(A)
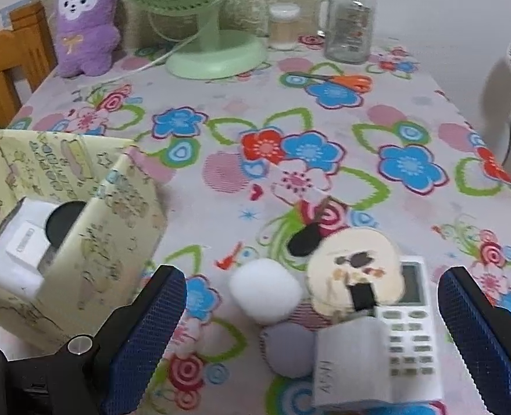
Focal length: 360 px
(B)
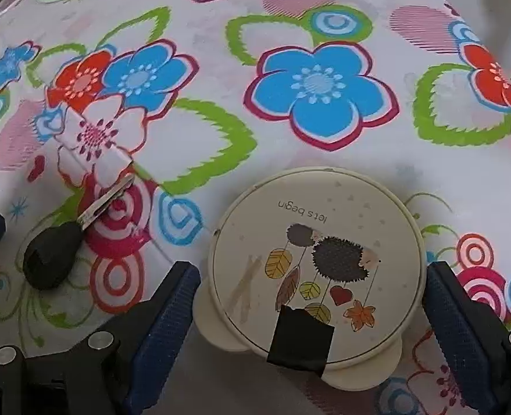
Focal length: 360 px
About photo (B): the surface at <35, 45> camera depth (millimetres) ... 267
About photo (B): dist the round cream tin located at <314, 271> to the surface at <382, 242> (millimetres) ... 25
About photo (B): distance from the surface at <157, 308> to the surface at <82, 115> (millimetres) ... 157
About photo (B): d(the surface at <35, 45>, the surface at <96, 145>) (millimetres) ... 185
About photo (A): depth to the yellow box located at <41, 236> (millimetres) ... 286
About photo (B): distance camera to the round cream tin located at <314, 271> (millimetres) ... 114
